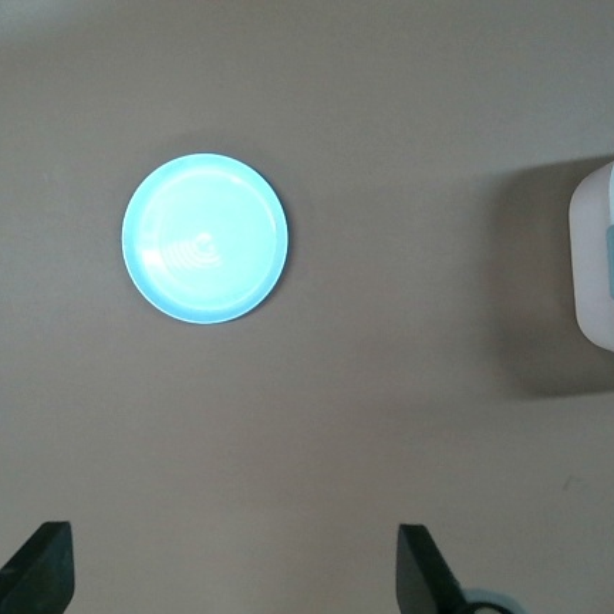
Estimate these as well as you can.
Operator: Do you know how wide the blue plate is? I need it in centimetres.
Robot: 18.5 cm
